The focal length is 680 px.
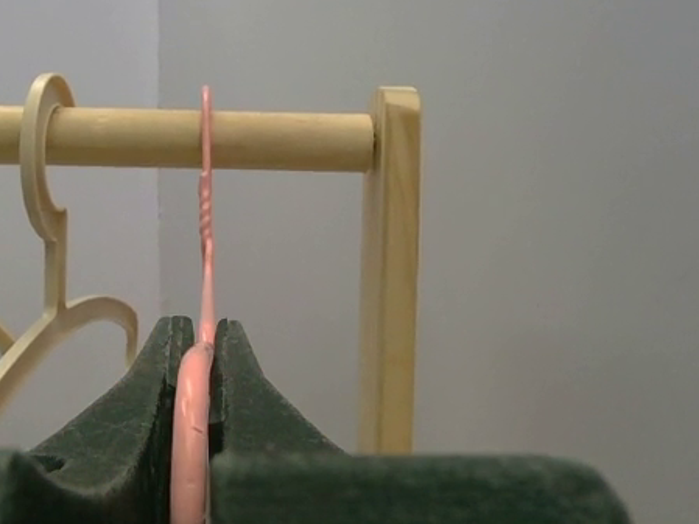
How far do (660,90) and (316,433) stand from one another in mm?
344

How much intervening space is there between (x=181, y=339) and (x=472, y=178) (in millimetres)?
347

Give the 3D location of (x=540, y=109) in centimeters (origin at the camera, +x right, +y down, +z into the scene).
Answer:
(10.8, -8.9, 41.3)

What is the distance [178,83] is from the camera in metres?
0.68

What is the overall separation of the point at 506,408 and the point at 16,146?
0.32 metres

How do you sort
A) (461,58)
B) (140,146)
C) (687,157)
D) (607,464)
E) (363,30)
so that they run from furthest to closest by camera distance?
(363,30)
(461,58)
(607,464)
(687,157)
(140,146)

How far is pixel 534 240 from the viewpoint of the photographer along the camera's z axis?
421 millimetres

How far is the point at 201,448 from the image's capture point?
0.08m

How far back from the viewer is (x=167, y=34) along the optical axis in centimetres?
68.8

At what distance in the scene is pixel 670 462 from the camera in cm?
37.9

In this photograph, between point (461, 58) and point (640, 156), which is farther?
point (461, 58)

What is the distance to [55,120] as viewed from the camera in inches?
11.50

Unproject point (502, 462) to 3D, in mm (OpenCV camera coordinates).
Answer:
(7, 10, 36)

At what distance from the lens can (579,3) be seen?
0.39m

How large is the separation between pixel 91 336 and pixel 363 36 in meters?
0.40

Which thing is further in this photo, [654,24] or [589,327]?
[589,327]

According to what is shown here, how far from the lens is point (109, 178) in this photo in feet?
2.20

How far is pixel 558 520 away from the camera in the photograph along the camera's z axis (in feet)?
0.11

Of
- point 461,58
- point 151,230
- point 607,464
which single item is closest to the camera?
point 607,464

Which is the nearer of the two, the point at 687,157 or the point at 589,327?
the point at 687,157

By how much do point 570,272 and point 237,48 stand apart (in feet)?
1.18

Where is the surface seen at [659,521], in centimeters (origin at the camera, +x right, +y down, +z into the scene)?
(15.8, 13.5, 38.5)

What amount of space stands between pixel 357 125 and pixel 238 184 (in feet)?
0.98
